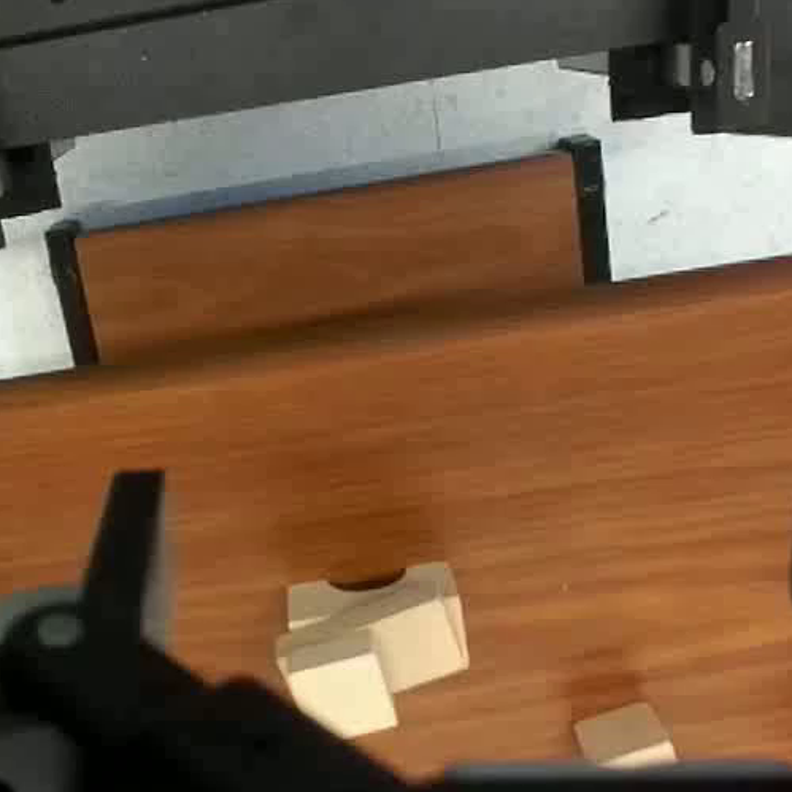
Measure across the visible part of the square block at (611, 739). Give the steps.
Physical span ≈ 3.4 cm
Edges: (578, 746), (665, 730)
Span in the image = sqrt((665 - 578)^2 + (746 - 730)^2) = 88 px
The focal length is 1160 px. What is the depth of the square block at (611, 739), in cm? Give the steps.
Depth = focal length * physical span / span in the image = 1160 * 3.4 / 88 = 44.8 cm
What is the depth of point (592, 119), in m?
1.138
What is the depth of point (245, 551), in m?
0.440
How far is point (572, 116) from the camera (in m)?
1.138
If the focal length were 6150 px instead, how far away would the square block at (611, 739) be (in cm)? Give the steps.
Depth = focal length * physical span / span in the image = 6150 * 3.4 / 88 = 237.6 cm
